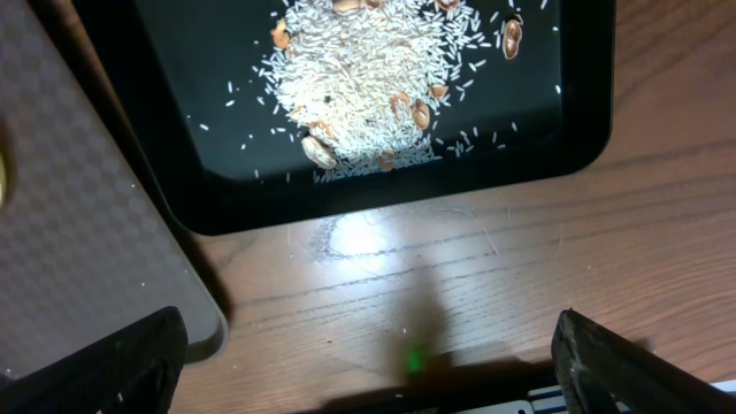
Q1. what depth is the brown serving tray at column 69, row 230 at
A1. 11.9 inches

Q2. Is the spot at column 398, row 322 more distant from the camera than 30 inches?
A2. no

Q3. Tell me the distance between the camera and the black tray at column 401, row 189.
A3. 10.0 inches

